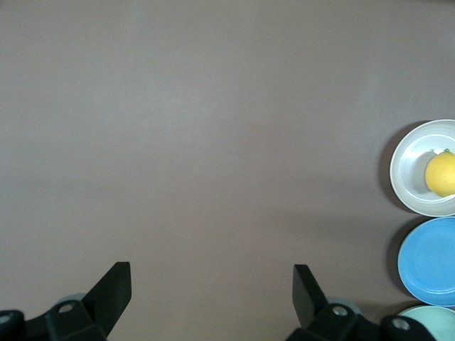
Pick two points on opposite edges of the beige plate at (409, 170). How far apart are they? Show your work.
Real size ~ 18.7 cm
Edges: (422, 124), (422, 214)
Size in the image = 214 - 124 = 90 px
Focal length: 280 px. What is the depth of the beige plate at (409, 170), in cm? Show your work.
Distance from the camera = focal length * real size / size in the image = 280 * 18.7 / 90 = 58.2 cm
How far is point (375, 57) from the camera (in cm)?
56.3
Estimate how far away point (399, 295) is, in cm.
61.4
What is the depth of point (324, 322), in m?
0.099
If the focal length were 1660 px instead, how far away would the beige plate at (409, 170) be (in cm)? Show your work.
Distance from the camera = focal length * real size / size in the image = 1660 * 18.7 / 90 = 344.9 cm
